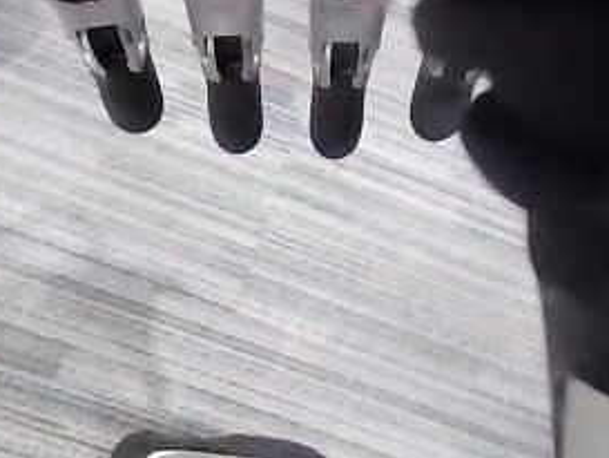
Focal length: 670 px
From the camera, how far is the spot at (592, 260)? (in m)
0.066 meters
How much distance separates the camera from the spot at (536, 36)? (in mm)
61 millimeters
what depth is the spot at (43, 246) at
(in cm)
60.4 centimeters
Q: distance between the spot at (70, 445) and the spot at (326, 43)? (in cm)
50.0 centimeters
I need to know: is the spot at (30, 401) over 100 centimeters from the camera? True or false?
False
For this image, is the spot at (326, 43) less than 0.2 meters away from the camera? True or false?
True
